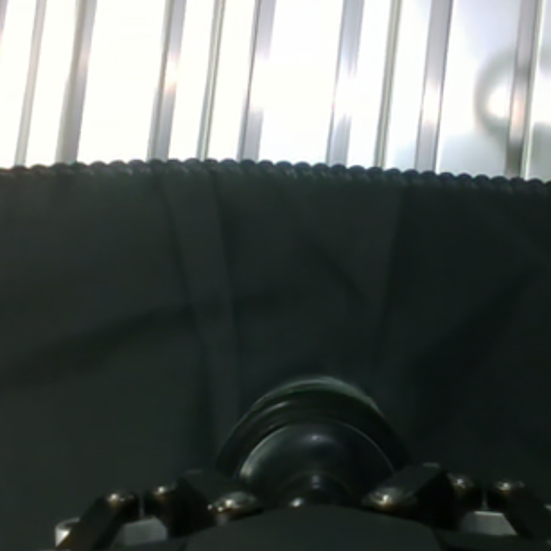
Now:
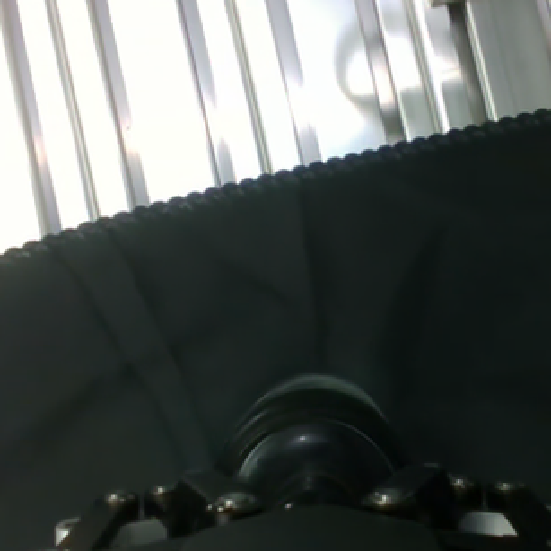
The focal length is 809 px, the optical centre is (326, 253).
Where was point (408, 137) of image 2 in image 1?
[526, 174]
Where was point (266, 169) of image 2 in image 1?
[379, 161]
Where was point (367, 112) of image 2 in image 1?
[494, 137]
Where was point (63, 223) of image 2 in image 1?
[171, 152]
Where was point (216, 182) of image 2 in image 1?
[326, 157]
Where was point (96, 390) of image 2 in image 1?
[153, 320]
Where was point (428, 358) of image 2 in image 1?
[477, 393]
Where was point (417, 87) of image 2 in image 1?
out of view
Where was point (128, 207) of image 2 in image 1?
[237, 156]
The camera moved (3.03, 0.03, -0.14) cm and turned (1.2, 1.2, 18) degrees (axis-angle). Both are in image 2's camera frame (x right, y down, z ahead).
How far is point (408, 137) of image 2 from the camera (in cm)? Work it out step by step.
In image 1: (526, 174)
Lens distortion: small
With the camera's turn undone = (526, 174) rotated by (-1.2, -1.2, -18) degrees = (477, 136)
Disparity in x = 477 - 408 = 69 px
Pixels from centre = 477 - 326 = 151 px
Depth = (focal length · move right - pixels from centre · move ahead) / disparity = (809 · 3.03 - 151 · (-0.14)) / 69 = (2451.27 - (-21.14)) / 69 = 2472.41 / 69 = 35.8 cm
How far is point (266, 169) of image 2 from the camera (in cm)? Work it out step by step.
In image 1: (379, 161)
Lens distortion: small
With the camera's turn undone = (379, 161) rotated by (-1.2, -1.2, -18) degrees = (334, 169)
Disparity in x = 334 - 266 = 68 px
Pixels from centre = 334 - 326 = 8 px
Depth = (focal length · move right - pixels from centre · move ahead) / disparity = (809 · 3.03 - 8 · (-0.14)) / 68 = (2451.27 - (-1.12)) / 68 = 2452.39 / 68 = 36.1 cm
